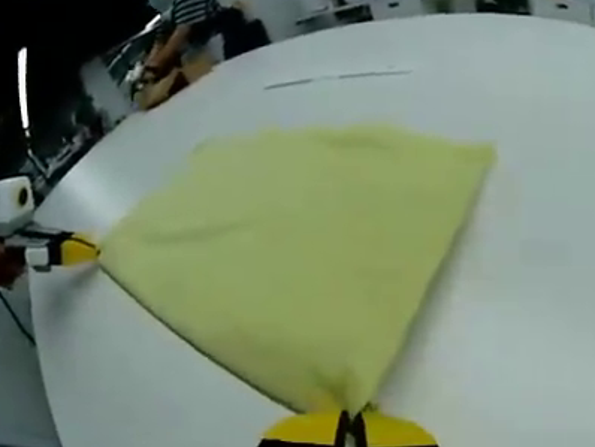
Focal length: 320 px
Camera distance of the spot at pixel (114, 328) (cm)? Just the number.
22.9
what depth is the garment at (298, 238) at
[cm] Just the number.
20.3
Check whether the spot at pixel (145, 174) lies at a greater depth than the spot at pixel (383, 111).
yes
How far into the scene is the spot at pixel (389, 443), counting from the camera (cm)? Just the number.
7.3
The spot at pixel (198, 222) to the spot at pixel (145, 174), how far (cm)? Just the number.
29.2
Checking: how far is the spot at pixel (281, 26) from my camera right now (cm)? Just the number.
244.7
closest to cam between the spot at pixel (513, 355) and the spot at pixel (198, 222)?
spot at pixel (513, 355)
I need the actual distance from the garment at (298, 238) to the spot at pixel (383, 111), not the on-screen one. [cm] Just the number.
19.1
